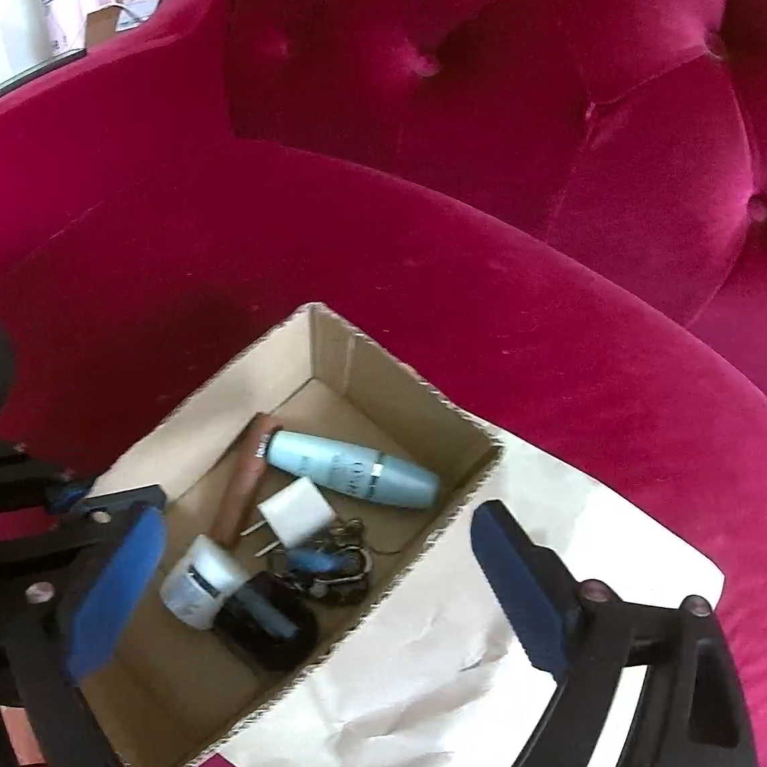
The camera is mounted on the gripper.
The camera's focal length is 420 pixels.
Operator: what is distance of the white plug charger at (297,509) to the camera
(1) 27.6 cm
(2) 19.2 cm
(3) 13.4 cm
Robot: 2
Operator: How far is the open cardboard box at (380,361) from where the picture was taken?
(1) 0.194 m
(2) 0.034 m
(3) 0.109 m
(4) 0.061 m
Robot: 1
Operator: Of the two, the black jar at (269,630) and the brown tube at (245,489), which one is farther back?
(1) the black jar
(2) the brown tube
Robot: 2
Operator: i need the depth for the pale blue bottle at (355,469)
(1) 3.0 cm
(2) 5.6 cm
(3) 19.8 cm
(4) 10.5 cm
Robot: 3
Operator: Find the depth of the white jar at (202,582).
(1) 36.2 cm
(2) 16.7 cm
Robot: 2
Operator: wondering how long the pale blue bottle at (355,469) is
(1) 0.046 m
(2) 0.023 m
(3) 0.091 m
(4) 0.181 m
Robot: 3
